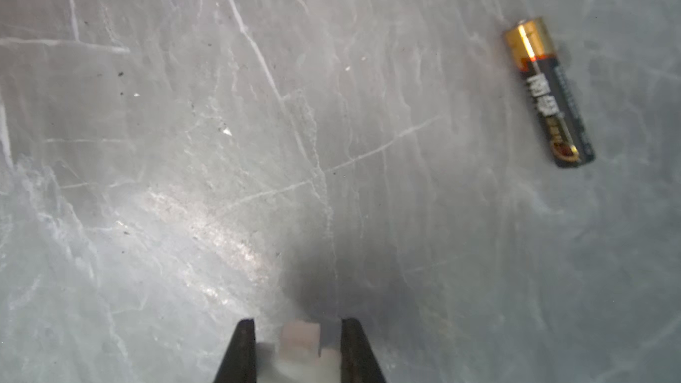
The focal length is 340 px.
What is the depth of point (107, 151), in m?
0.124
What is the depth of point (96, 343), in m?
0.127
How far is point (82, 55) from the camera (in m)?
0.124
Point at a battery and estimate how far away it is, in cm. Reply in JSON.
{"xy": [530, 41], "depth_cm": 9.8}
